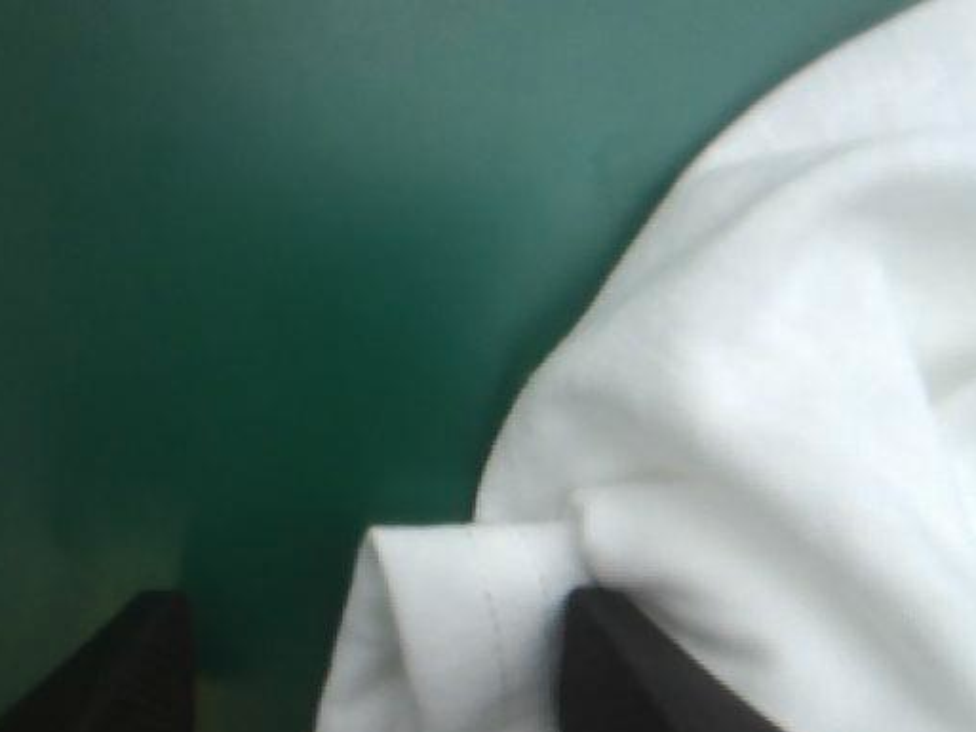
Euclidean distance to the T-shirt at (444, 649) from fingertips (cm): 0.8
